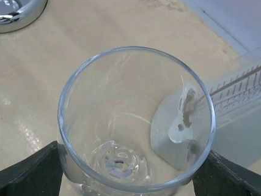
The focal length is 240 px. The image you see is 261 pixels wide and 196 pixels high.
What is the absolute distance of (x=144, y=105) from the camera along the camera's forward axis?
16.2 cm

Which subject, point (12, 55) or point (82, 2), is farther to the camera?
point (82, 2)

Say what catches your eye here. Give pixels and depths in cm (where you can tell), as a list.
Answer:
- clear wine glass (135, 129)
- grey wedge-shaped metronome (260, 109): 17.4 cm

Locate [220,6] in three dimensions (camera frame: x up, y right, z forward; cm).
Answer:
(15.7, 15.6, 42.7)

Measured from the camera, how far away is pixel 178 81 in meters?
0.141

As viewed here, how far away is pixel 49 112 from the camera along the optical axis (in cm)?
30.5

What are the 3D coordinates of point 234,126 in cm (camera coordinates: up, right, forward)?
(-2.4, 8.6, 19.8)

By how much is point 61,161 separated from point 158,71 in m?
0.077

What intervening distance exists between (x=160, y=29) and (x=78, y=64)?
146mm

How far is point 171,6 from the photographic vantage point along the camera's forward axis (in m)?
0.420

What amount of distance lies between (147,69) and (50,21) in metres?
0.271

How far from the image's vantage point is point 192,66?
37.5 cm

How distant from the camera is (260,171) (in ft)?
1.049

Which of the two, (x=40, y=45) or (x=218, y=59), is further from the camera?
(x=218, y=59)

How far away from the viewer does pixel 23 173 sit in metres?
0.094

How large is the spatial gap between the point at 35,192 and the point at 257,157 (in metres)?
0.201

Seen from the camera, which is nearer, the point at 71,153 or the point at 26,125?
the point at 71,153

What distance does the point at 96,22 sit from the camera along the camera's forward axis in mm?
378
